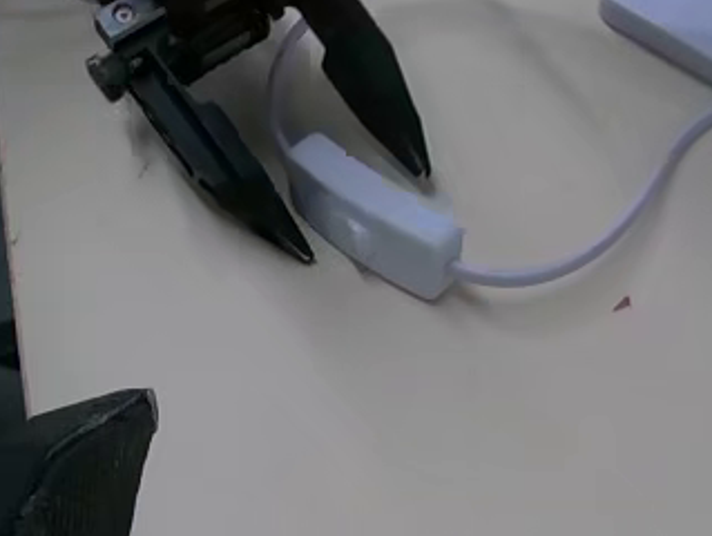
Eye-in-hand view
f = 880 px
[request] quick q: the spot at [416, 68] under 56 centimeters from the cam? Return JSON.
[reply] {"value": true}
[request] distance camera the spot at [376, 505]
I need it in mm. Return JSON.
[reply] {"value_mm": 215}
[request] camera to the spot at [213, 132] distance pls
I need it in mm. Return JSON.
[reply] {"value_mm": 257}
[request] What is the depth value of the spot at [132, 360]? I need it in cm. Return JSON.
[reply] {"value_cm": 24.2}
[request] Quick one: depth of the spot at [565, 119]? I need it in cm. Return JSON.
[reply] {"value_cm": 29.8}
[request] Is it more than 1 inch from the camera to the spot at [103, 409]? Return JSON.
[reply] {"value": true}
